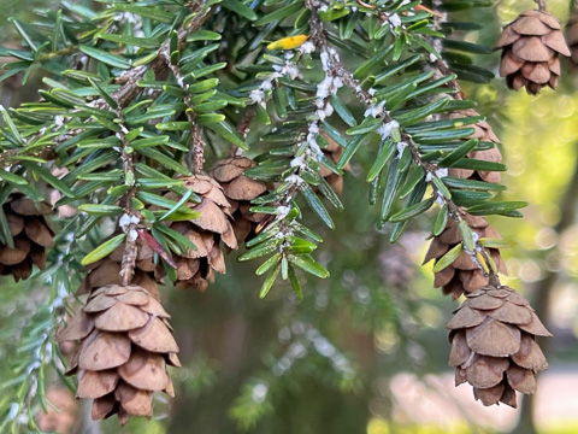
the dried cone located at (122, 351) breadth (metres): 0.017
